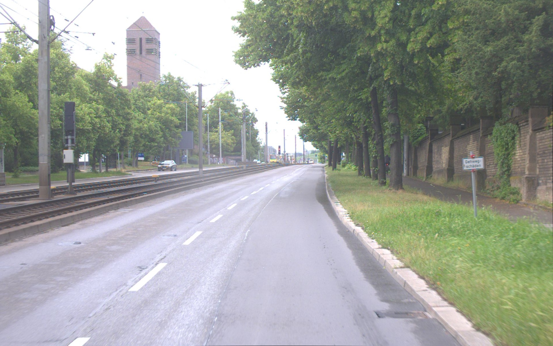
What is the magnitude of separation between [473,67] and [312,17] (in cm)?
580

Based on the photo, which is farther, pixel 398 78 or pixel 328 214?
pixel 398 78

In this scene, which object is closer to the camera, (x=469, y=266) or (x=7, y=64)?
(x=469, y=266)

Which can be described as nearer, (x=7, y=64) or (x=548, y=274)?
(x=548, y=274)

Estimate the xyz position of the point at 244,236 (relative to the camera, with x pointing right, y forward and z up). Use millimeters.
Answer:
(-577, 19085, -1287)

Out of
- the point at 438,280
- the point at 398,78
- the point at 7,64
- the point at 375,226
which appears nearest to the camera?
the point at 438,280

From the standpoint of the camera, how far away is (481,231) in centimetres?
1533

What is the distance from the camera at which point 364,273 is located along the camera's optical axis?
1325 centimetres

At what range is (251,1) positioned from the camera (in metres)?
42.2

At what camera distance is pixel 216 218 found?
24625 mm

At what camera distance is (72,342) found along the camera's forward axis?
827 cm

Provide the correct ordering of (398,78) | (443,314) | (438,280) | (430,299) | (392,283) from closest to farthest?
(443,314) → (430,299) → (438,280) → (392,283) → (398,78)

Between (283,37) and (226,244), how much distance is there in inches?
779

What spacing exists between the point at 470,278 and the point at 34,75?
205ft

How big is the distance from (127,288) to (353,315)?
334 cm

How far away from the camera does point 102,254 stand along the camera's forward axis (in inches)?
615

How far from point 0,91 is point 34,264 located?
145ft

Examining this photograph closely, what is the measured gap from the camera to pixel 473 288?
9.67m

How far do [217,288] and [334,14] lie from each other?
23832 millimetres

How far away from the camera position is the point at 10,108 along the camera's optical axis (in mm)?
65585

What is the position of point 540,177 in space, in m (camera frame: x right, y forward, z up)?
(7.43, 27.56, -0.23)

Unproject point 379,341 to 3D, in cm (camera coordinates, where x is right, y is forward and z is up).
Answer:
(89, 836, -145)

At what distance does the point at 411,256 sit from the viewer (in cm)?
1374
